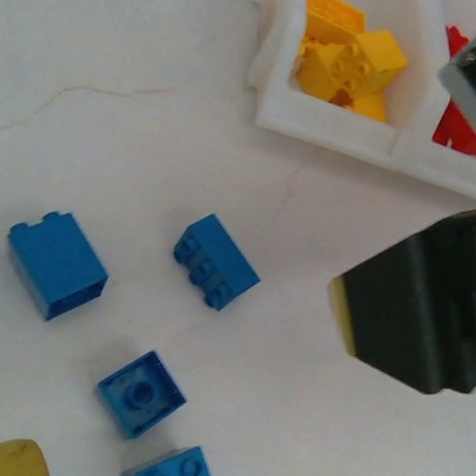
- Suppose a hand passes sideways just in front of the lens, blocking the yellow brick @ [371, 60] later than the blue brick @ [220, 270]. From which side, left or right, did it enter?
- left
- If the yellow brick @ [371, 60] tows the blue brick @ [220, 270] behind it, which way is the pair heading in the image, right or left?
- right
